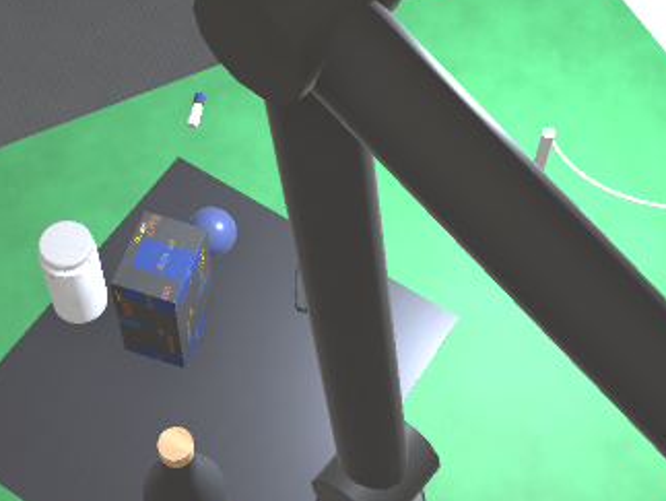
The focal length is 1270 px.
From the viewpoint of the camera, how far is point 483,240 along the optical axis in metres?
0.75

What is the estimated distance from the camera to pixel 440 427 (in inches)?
56.41

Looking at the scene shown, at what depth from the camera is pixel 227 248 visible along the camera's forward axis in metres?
1.50

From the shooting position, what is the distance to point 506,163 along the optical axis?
2.445ft

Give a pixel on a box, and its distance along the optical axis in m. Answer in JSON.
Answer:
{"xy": [163, 289], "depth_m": 1.325}

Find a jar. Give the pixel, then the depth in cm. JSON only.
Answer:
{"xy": [73, 271], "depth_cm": 137.7}

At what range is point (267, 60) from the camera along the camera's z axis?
0.74 meters

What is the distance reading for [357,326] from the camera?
3.287 feet

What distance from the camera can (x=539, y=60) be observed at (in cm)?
170.0

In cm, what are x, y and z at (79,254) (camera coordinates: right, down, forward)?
(-27.3, 0.4, 136.8)

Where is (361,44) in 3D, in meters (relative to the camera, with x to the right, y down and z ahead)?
(0.017, -0.120, 0.736)

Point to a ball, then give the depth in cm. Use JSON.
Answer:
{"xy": [217, 229], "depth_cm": 148.5}

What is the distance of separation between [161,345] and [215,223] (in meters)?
0.16

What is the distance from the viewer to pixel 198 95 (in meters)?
1.63
